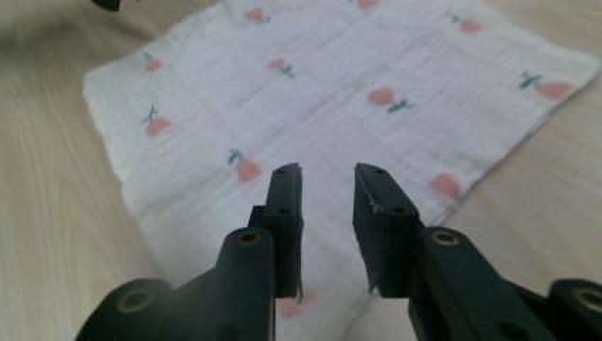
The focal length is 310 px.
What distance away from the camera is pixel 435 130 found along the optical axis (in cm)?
17.7

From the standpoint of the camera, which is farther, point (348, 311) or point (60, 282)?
point (60, 282)

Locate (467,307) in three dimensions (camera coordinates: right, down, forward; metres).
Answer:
(0.026, 0.022, 0.048)

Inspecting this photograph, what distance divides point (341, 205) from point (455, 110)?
0.091 meters

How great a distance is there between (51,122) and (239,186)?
165 mm

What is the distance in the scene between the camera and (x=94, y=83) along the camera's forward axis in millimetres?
245

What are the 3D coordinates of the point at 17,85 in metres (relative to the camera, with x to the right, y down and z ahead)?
(-0.238, -0.071, 0.258)

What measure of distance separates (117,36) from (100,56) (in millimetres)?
27

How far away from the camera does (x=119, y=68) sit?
0.819 ft

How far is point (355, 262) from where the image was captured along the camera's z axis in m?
0.145

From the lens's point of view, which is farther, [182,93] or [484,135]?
[182,93]

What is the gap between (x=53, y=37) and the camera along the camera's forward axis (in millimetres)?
292

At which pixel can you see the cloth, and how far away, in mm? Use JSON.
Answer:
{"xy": [341, 91], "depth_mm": 203}

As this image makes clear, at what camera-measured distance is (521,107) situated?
17.7 cm

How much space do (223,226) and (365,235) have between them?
0.096 m

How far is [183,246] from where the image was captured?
0.526 ft

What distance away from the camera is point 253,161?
183 mm

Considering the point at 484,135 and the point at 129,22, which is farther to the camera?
the point at 129,22
